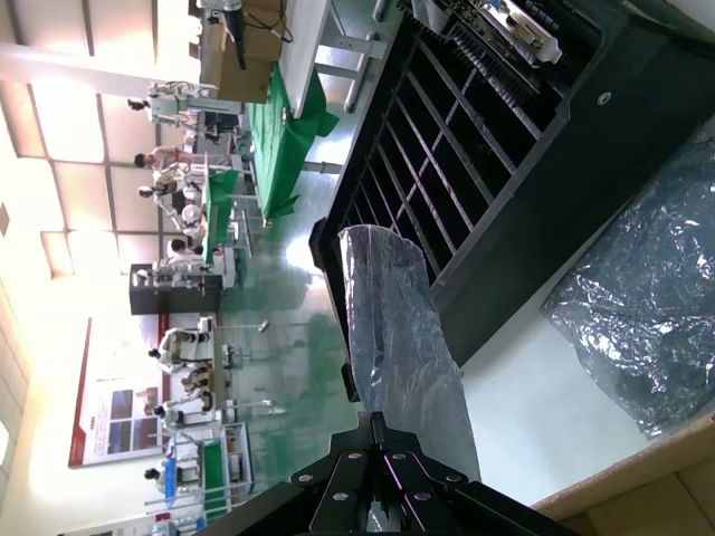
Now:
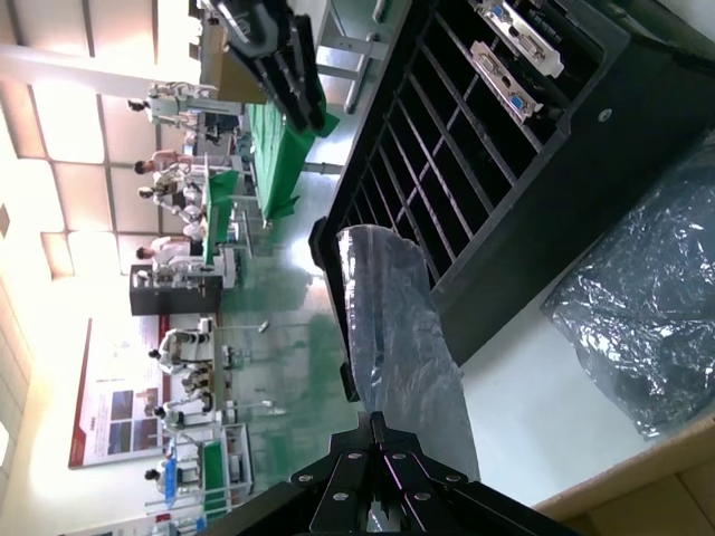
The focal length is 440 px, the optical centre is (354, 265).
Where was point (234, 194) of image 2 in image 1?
[233, 194]
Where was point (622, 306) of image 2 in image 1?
[621, 304]
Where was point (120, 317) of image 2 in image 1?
[119, 316]
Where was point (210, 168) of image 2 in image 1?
[210, 167]
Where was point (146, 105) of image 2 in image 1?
[146, 104]
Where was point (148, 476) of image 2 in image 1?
[147, 475]
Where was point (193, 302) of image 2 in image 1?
[193, 301]
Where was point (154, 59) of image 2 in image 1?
[154, 58]
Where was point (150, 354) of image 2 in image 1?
[149, 353]
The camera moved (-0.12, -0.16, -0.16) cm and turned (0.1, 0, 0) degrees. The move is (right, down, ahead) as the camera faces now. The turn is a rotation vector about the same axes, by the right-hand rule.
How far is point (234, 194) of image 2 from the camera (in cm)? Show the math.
In image 1: (233, 194)
Lens distortion: small
With the camera's turn undone = (233, 194) rotated by (-0.1, 0, 0) degrees = (233, 195)
Disparity in x = 233 − 234 = -1 px, too small to triangulate
Depth ≈ 574.9 cm
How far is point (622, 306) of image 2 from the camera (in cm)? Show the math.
In image 1: (621, 304)
Lens distortion: small
With the camera's turn undone = (621, 304) rotated by (-0.1, 0, 0) degrees = (621, 305)
Disparity in x = 621 − 622 = -1 px, too small to triangulate
Depth ≈ 41.6 cm
